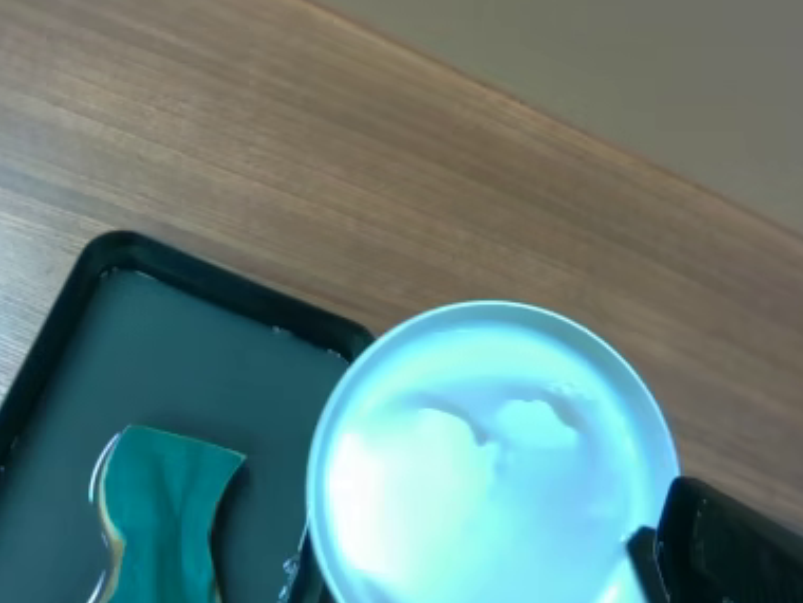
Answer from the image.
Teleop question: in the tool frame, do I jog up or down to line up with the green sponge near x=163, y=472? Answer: down
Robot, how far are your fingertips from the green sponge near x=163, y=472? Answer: 28.8 cm
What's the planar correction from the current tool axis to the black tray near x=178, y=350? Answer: left by 8.4 cm, down by 15.2 cm
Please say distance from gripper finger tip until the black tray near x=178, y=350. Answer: 33.0 cm
